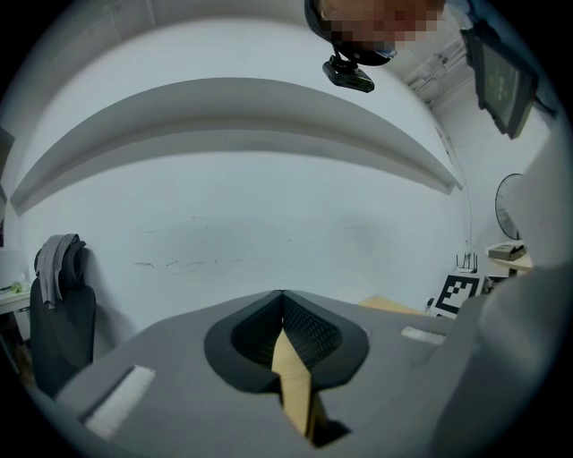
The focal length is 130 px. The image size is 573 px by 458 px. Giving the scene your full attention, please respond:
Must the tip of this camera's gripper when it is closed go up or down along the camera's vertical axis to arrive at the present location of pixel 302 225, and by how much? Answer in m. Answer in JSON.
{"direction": "up", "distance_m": 0.060}

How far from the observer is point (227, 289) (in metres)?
0.36

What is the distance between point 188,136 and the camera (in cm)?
37.0

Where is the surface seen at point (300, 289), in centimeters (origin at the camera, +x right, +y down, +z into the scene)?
(4.8, 20.2, 41.6)

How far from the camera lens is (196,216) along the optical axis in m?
0.36

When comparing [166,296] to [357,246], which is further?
[357,246]

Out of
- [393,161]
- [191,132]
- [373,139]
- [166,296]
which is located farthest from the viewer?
[393,161]

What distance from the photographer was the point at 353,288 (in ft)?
1.54

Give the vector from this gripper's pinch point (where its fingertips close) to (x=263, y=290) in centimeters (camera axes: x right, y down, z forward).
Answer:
(-7.5, 13.7, 27.6)

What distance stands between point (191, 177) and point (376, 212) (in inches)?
29.49

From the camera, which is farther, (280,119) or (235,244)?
(280,119)

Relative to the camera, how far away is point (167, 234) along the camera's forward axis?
33.1 centimetres

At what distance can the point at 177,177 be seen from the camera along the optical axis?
354 mm

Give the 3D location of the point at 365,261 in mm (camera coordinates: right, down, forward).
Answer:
(330, 140, 500)

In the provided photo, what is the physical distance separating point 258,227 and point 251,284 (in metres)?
0.17

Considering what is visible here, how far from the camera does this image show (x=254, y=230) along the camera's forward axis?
40.2 centimetres

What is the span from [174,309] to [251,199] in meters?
0.43

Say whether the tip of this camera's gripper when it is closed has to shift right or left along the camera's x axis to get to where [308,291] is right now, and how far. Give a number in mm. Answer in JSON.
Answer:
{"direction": "right", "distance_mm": 68}

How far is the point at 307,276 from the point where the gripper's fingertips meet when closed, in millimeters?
342

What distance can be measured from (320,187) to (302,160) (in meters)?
0.12

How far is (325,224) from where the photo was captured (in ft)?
1.53

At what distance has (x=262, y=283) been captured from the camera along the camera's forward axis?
38.9 cm

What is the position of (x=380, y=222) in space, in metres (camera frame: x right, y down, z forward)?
(0.437, -0.026, 0.551)

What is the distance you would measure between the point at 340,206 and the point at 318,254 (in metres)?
0.21

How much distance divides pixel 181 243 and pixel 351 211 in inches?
23.89

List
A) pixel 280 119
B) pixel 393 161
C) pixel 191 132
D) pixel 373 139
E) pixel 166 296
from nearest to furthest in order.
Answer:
pixel 166 296, pixel 191 132, pixel 280 119, pixel 373 139, pixel 393 161

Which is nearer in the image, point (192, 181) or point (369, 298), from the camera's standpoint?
point (192, 181)
